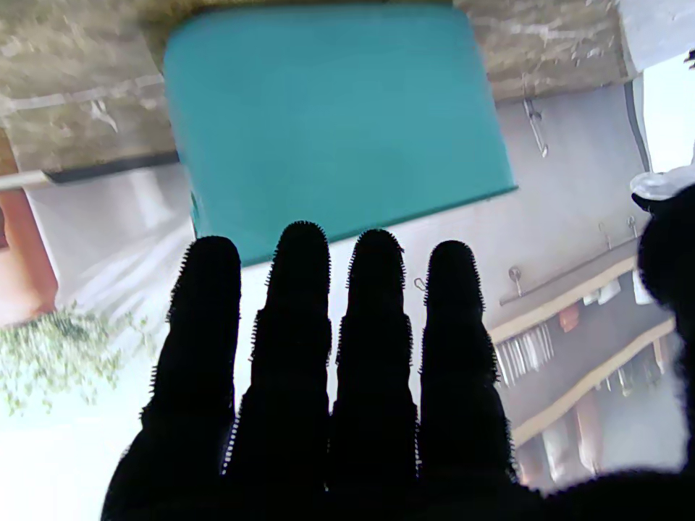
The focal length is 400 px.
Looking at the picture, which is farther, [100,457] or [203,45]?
[100,457]

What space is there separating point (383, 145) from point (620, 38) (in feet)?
1.550

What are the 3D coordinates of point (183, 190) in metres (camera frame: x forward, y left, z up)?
(0.566, 0.228, 0.098)

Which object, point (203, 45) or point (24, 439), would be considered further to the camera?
point (24, 439)

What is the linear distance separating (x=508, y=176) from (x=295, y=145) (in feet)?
0.535

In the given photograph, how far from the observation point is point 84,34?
0.222 m

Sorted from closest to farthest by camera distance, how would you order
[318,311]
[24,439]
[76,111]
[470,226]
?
[318,311]
[76,111]
[24,439]
[470,226]

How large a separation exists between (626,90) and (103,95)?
47.27 inches

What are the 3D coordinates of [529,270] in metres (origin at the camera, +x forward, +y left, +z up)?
(0.821, -0.388, -0.020)

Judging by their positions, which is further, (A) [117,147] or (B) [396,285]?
(A) [117,147]

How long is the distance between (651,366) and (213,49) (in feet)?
4.137

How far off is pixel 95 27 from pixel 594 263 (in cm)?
101.4

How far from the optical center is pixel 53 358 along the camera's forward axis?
1.673ft

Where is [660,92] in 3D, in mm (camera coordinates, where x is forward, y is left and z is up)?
(1063, -890, 477)

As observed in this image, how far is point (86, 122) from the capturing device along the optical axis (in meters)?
0.347

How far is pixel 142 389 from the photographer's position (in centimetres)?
55.2

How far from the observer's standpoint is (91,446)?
52.8cm

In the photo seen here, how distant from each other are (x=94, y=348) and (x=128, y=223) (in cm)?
16.7

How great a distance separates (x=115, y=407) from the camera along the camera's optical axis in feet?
1.769

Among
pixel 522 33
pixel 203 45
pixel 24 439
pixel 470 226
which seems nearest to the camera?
pixel 203 45

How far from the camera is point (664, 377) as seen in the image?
1047mm

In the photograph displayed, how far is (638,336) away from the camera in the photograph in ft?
3.255

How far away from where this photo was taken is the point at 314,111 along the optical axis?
23.7 cm
